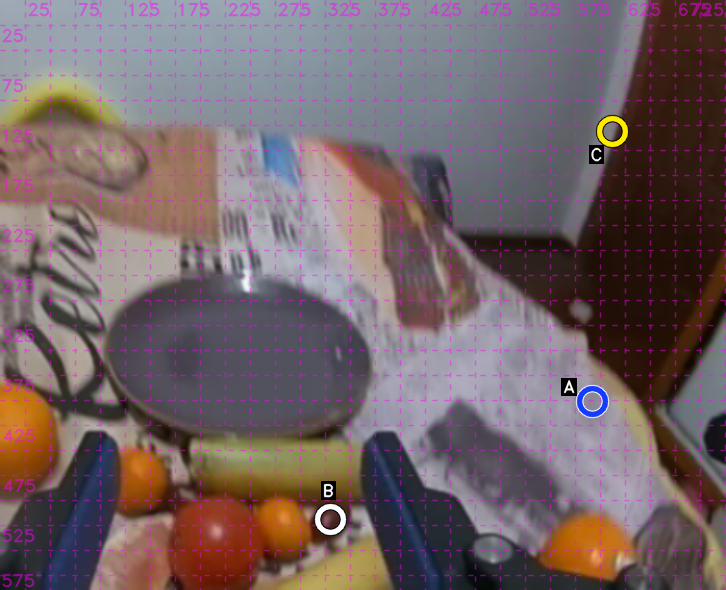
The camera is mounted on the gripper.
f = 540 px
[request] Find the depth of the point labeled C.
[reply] 2105 mm
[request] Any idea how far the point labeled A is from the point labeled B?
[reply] 303 mm
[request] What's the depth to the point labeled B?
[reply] 286 mm
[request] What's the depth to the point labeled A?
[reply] 475 mm
